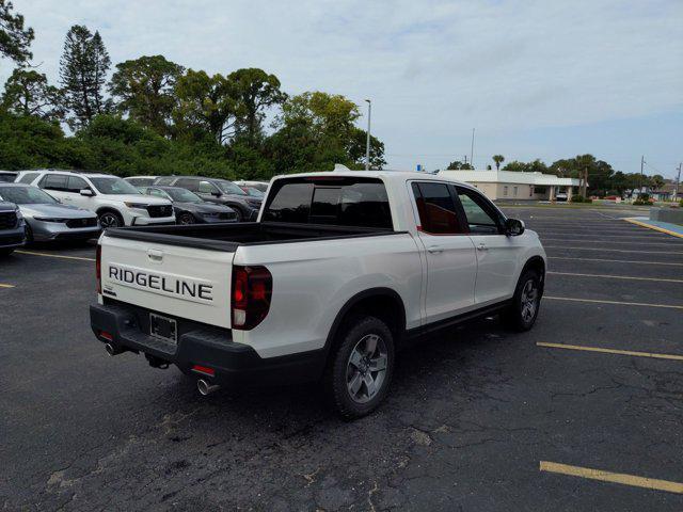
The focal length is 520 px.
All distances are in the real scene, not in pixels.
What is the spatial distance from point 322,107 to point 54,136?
34.0m

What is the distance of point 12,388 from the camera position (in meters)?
4.26

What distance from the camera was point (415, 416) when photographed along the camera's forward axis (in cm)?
388

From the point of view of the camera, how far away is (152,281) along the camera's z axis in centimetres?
356

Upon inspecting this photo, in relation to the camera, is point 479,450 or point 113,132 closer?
point 479,450

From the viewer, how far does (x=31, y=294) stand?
752 cm

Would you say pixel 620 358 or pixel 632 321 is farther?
pixel 632 321

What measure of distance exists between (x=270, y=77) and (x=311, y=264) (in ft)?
165

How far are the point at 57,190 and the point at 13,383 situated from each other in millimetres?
11061

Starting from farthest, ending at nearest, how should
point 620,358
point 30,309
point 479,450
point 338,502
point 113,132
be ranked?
1. point 113,132
2. point 30,309
3. point 620,358
4. point 479,450
5. point 338,502

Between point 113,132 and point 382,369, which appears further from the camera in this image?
point 113,132

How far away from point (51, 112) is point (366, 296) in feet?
213

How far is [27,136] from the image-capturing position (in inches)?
1021

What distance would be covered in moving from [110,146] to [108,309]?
31.0 m

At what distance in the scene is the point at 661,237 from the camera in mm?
20078

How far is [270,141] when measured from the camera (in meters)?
49.3

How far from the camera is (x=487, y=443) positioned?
3.49m

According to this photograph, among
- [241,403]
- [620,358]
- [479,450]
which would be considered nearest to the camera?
[479,450]

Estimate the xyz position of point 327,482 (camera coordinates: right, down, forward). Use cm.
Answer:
(-8, 131, 301)

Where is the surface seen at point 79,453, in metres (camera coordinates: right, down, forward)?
(-1.65, 1.25, 3.28)

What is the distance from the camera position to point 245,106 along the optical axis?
4922 centimetres

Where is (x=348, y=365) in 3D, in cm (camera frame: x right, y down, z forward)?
(5, 77, 367)

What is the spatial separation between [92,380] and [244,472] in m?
2.07
